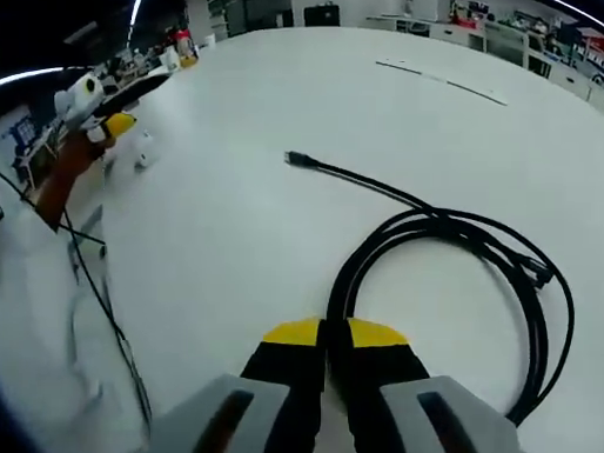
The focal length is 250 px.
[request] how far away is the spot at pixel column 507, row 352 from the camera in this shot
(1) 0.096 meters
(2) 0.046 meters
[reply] (1) 0.096 meters
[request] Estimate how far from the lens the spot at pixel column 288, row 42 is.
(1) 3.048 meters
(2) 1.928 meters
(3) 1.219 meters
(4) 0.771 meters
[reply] (4) 0.771 meters
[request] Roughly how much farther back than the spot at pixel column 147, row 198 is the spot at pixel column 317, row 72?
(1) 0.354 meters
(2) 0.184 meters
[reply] (2) 0.184 meters
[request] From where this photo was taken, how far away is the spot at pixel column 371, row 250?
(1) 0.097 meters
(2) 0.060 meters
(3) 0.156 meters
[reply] (3) 0.156 meters
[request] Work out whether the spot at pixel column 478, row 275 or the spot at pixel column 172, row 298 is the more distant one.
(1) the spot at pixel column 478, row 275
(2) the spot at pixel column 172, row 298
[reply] (2) the spot at pixel column 172, row 298
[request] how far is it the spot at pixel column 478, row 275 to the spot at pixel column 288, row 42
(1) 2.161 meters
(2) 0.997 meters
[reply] (2) 0.997 meters
